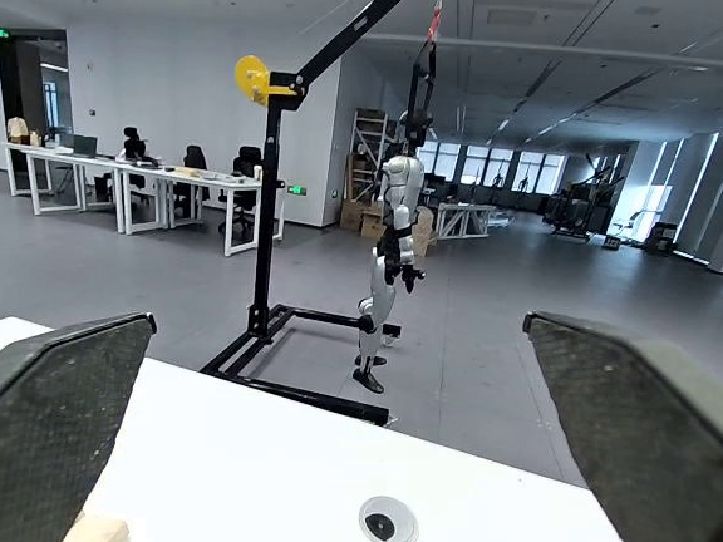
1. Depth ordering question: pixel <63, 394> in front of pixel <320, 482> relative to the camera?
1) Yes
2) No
1
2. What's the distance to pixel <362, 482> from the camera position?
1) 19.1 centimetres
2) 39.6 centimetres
2
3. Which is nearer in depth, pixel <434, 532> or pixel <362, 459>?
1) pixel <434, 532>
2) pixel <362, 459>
1
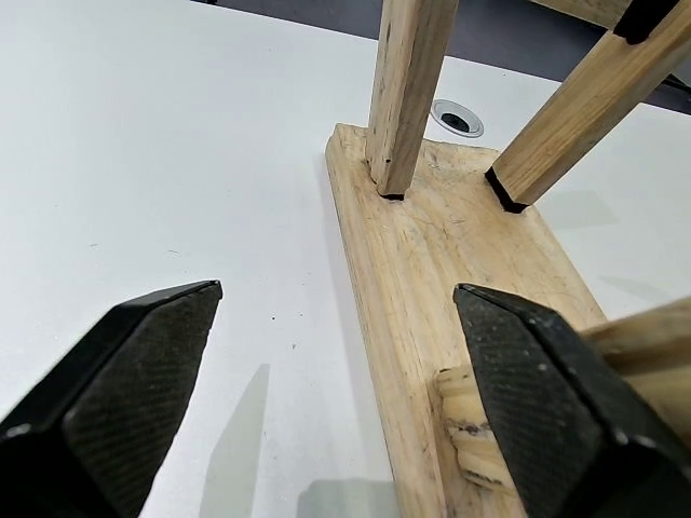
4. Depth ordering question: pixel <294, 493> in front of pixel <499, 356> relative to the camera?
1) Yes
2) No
2
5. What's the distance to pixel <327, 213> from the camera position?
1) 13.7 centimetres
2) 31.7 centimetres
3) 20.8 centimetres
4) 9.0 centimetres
3
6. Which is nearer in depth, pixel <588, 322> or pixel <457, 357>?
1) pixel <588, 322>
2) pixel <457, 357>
2
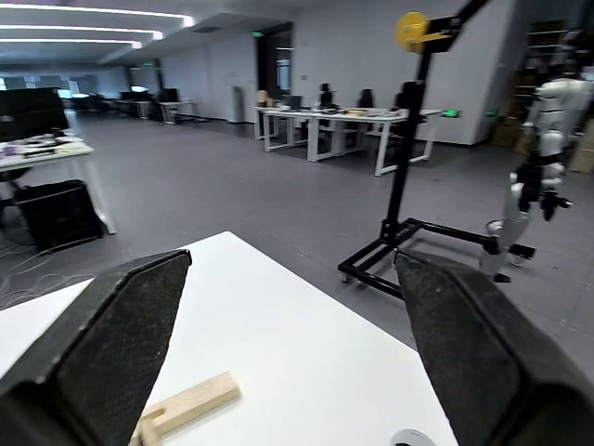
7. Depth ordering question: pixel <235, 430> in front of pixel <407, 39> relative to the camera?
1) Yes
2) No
1
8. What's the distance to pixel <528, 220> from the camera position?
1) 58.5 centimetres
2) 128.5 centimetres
2
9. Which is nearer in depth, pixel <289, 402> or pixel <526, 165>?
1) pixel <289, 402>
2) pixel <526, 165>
1
